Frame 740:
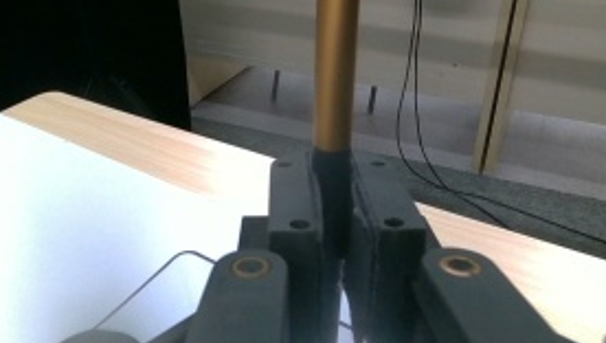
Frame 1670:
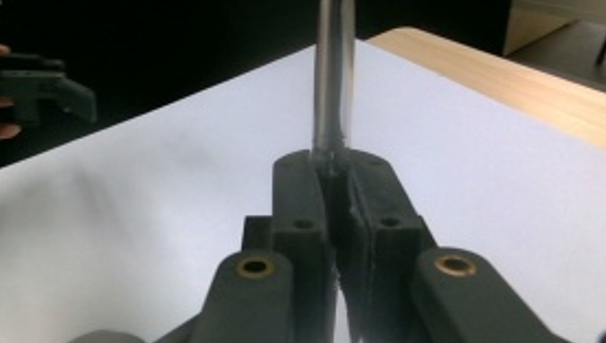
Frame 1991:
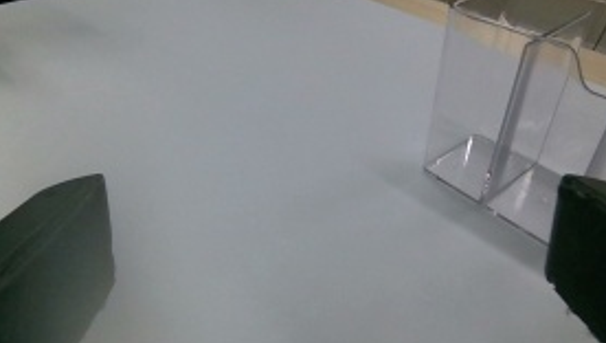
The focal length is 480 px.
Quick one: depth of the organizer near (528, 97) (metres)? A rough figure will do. 0.21 meters
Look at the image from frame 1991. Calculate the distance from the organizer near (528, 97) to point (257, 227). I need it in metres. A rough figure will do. 0.14 meters
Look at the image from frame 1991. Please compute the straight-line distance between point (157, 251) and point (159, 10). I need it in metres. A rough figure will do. 0.34 meters
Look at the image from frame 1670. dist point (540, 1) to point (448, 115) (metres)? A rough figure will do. 1.41 meters
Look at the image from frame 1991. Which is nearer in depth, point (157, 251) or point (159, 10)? point (157, 251)
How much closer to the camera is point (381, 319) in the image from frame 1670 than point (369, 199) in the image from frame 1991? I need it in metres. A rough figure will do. 0.19 meters
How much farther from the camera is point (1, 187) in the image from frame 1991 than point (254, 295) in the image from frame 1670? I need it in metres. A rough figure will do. 0.21 meters
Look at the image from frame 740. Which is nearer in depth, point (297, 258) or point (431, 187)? point (297, 258)
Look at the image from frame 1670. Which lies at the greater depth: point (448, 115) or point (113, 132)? point (113, 132)
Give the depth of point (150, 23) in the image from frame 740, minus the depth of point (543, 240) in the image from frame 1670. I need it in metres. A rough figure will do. 1.03 meters
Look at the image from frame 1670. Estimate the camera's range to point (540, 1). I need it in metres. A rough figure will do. 1.57 meters
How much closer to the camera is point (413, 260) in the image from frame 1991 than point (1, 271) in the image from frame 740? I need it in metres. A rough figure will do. 0.11 meters
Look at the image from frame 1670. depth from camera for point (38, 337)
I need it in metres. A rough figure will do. 0.32 meters
